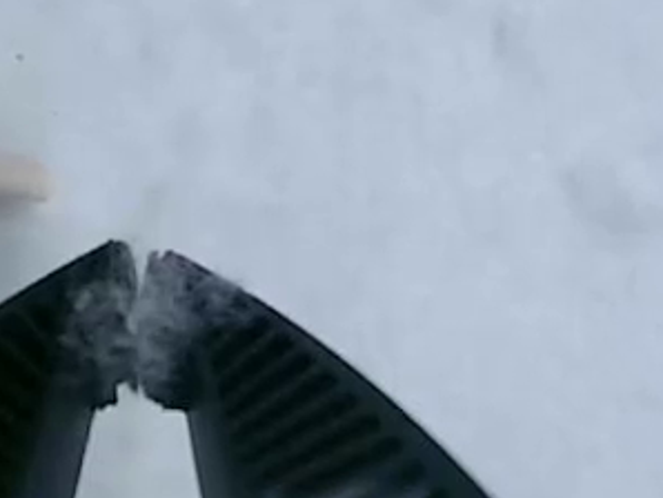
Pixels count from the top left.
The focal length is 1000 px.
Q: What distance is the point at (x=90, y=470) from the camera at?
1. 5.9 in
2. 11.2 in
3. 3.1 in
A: 1
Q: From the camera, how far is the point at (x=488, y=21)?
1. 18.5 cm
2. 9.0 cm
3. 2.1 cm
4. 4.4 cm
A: 1
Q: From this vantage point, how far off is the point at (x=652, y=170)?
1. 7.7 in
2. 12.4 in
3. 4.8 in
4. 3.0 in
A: 1
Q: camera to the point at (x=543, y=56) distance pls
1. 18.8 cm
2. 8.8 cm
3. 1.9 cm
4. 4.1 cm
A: 1
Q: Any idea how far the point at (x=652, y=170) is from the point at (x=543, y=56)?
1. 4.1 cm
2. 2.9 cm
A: 2
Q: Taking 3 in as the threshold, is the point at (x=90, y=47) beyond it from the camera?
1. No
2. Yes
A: 2
